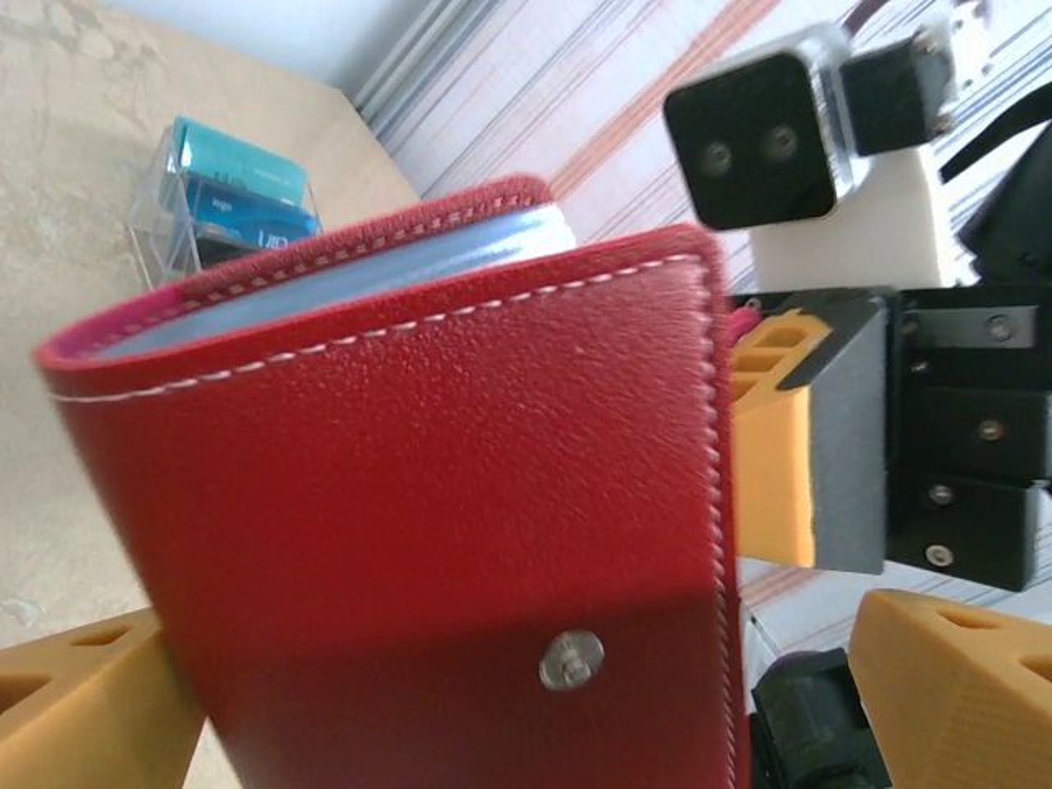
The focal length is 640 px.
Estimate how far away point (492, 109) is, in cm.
78.1
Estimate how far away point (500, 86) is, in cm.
77.1
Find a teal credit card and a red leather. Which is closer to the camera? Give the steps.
Teal credit card: at (214, 155), depth ≈ 39.1 cm
Red leather: at (396, 489), depth ≈ 6.9 cm
Depths: 6.9 < 39.1
Closer: red leather
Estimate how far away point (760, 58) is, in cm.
15.1
